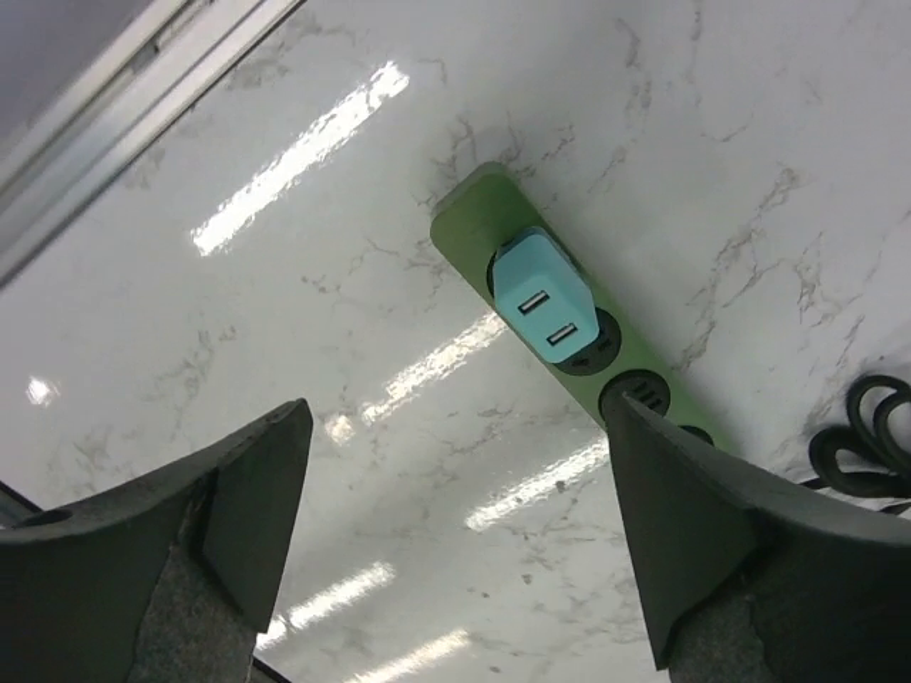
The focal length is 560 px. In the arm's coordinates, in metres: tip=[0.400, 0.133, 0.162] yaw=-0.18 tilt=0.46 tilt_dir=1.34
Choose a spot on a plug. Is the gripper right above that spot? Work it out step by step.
Plug: at (543, 298)
Going straight down, the gripper lands at: (454, 276)
Offset right in the image ≈ 0.033 m
Offset up in the image ≈ 0.007 m (measured in the arm's xy plane; from this camera angle, the point appears below the landing spot)
Image right, in the arm's axes = (cos(yaw), sin(yaw)) = (cos(-0.18), sin(-0.18)) = (0.984, -0.179)
Image up, in the arm's axes = (-sin(yaw), cos(yaw)) = (0.179, 0.984)
Move = offset right * image right + offset up * image up = 0.033 * (0.984, -0.179) + 0.007 * (0.179, 0.984) = (0.034, 0.001) m
New position = tip + move = (0.400, 0.133) + (0.034, 0.001) = (0.434, 0.134) m
Length of the move = sqrt(0.034^2 + 0.001^2) = 0.034 m
Lined up (within 0.02 m)? 0.034 >= 0.02, so no
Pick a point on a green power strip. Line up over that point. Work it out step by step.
Green power strip: at (486, 212)
Going straight down, the gripper lands at: (454, 276)
Offset right in the image ≈ 0.015 m
Offset up in the image ≈ 0.030 m
Image right, in the arm's axes = (cos(yaw), sin(yaw)) = (cos(-0.18), sin(-0.18)) = (0.984, -0.179)
Image up, in the arm's axes = (-sin(yaw), cos(yaw)) = (0.179, 0.984)
Move = offset right * image right + offset up * image up = 0.015 * (0.984, -0.179) + 0.030 * (0.179, 0.984) = (0.020, 0.027) m
New position = tip + move = (0.400, 0.133) + (0.020, 0.027) = (0.420, 0.160) m
Length of the move = sqrt(0.020^2 + 0.027^2) = 0.034 m
Lined up already (within 0.02 m)? 0.034 >= 0.02, so no
